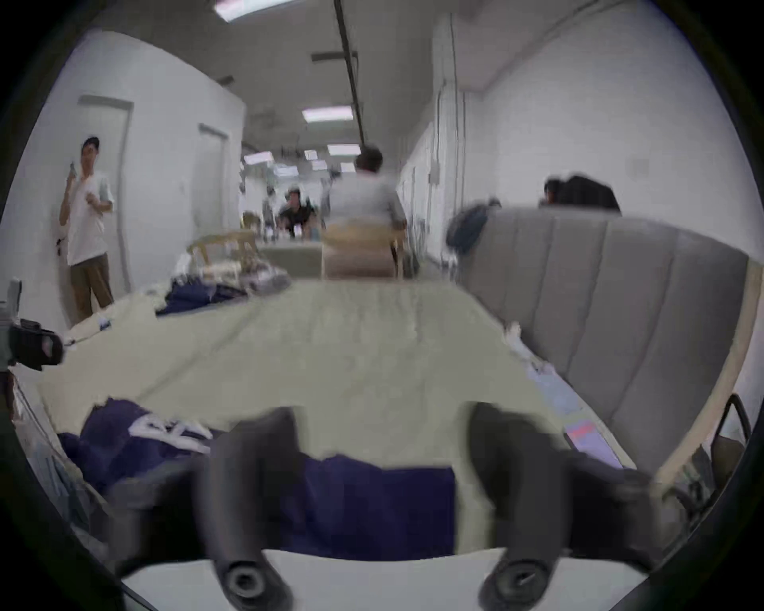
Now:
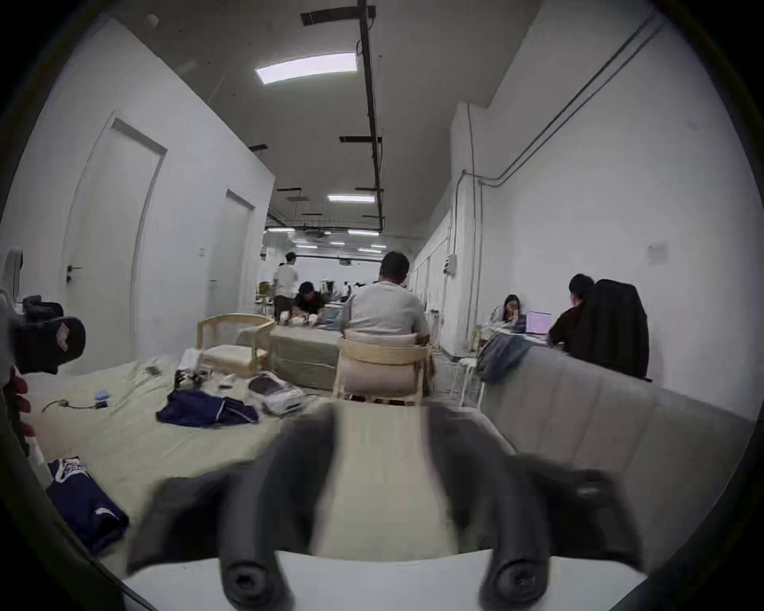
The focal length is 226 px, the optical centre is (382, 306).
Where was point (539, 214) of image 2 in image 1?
[522, 124]
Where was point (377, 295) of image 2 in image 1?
[353, 187]
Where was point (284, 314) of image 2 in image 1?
[270, 231]
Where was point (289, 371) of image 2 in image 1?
hidden
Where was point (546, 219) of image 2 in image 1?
[529, 129]
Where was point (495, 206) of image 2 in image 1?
[479, 116]
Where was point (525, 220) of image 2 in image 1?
[508, 129]
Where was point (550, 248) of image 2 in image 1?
[533, 155]
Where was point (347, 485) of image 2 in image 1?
[322, 325]
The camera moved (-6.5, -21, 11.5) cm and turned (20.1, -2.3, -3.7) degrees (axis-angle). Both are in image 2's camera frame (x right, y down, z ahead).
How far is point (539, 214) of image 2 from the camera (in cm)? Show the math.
Match in image 1: (522, 124)
Lens distortion: too large to triangulate
Estimated depth ≈ 228.5 cm
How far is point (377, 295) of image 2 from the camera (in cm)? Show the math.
Match in image 1: (353, 187)
Lens distortion: too large to triangulate
Estimated depth ≈ 135.3 cm
